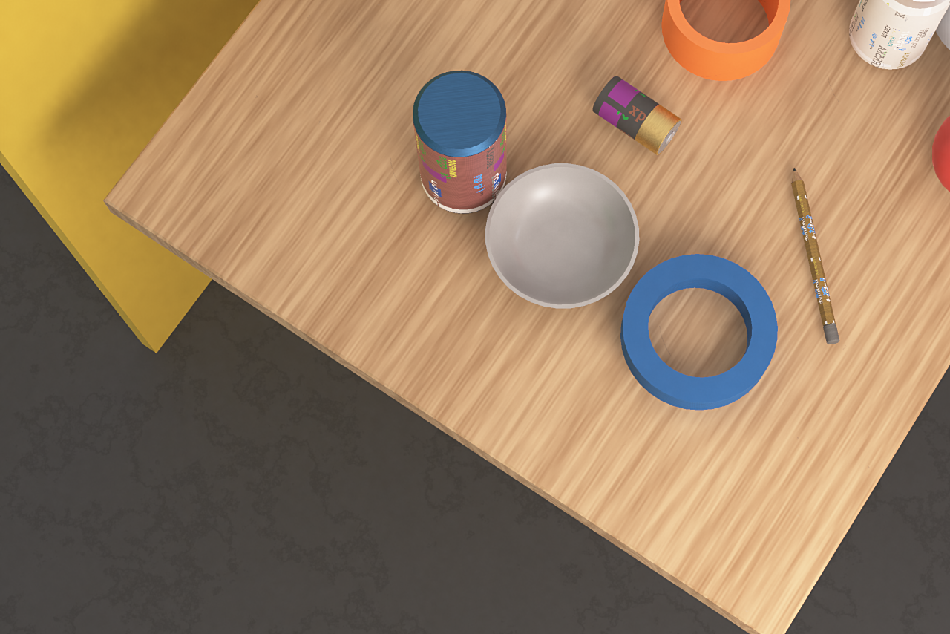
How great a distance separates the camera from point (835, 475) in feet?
3.911

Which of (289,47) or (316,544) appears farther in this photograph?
(316,544)

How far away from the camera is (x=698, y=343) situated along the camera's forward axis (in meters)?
1.222

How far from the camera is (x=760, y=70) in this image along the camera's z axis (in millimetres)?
1285

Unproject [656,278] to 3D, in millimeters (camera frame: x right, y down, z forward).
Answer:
(134, -29, 1212)

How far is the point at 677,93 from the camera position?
50.41 inches

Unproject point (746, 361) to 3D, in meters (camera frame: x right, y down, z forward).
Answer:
(0.197, 0.033, 1.193)

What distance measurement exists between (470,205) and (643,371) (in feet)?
0.595

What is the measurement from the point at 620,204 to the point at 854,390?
22.2 cm

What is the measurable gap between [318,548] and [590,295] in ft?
2.279

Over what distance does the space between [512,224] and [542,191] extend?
0.112ft

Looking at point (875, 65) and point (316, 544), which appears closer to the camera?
point (875, 65)

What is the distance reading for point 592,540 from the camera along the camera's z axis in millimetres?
1799

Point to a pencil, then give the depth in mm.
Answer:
[814,260], 1230 mm

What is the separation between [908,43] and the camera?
1.234m

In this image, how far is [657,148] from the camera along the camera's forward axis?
1.244 m

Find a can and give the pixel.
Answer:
(461, 140)

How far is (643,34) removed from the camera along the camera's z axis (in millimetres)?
1296
